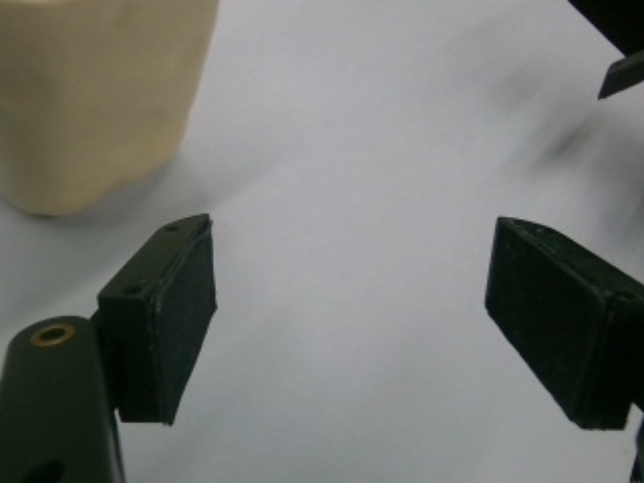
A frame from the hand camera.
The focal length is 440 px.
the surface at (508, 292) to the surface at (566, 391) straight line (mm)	25
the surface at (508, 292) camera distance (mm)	99
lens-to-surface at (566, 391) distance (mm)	80
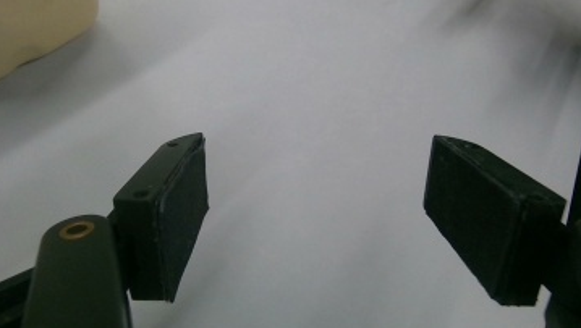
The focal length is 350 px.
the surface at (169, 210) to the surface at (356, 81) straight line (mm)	187
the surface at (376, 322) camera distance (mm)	177
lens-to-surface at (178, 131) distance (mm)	176
